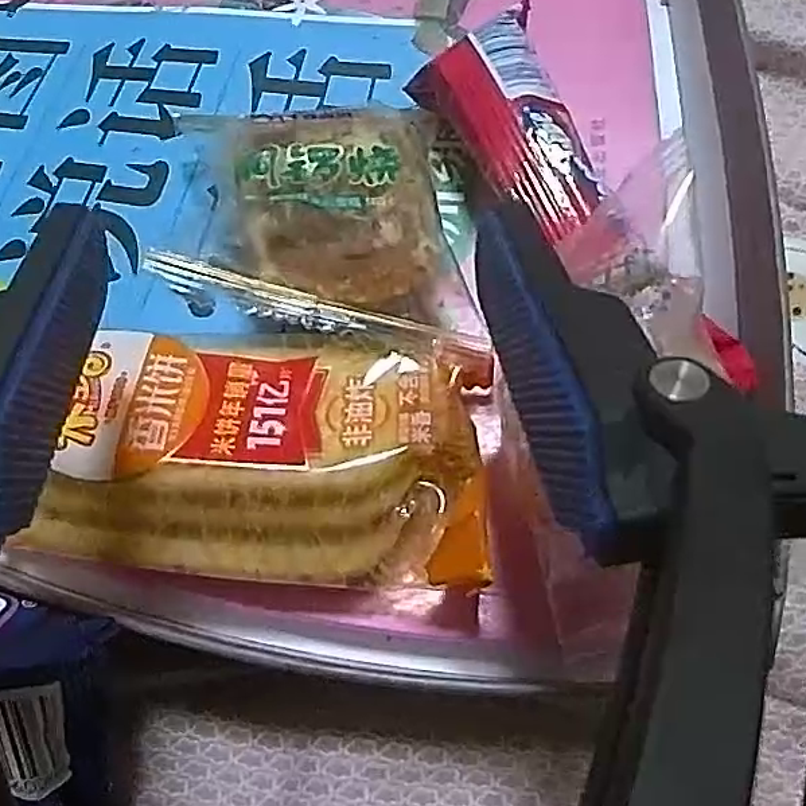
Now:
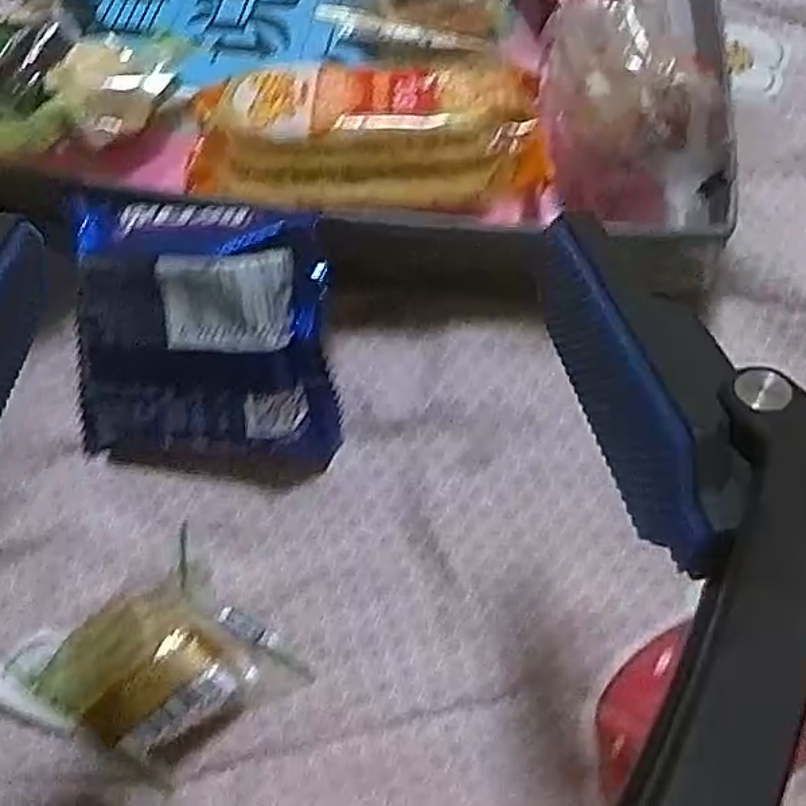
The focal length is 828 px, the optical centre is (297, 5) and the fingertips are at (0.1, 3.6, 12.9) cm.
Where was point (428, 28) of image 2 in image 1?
[319, 296]
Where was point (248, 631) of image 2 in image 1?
out of view
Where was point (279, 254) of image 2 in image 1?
[44, 690]
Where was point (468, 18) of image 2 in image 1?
[385, 273]
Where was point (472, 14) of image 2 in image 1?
[392, 265]
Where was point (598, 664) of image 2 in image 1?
out of view
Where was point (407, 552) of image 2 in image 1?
out of view
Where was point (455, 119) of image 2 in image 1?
[342, 468]
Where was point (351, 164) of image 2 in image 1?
[182, 518]
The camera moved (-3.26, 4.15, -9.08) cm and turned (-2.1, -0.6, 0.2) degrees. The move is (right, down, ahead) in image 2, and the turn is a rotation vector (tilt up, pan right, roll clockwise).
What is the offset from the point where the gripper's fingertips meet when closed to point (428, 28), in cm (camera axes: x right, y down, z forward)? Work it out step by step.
Same point in image 1: (319, 296)
Lens distortion: small
Without the rotation = (319, 296) rotated by (2.1, 0.6, -0.2) degrees = (328, 262)
Shift in y = 262 - 28 = 234 px
Pixels from centre = 262 - 5 = 257 px
Depth = (focal length * move down - pixels from centre * move ahead) / shift = (828 * 4.15 - 257 * (-9.08)) / 234 = (3436.2 - (-2333.56)) / 234 = 5769.76 / 234 = 24.7 cm
Right of the camera = (x - centre x) * depth / focal length = (428 - 297) * 24.7 / 828 = 3.9 cm
Down from the camera = (y - centre y) * depth / focal length = (28 - 5) * 24.7 / 828 = 0.7 cm
Offset = (right, down, depth) - fingertips = (3.9, 0.7, 24.7) - (0.1, 3.6, 12.9) = (3.8, -2.9, 11.8) cm
Would the fingertips close on that exact spot? no
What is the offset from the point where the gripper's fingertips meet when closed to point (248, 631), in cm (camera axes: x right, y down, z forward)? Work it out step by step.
Same point in image 1: out of view, so can't triangulate
Estimated depth ≈ 14.6 cm
Right of the camera ≈ -1.1 cm
Down from the camera ≈ 14.0 cm
Offset = (right, down, depth) - fingertips = (-1.1, 14.0, 14.6) - (0.1, 3.6, 12.9) = (-1.2, 10.4, 1.7) cm
Would the fingertips close on that exact spot? no
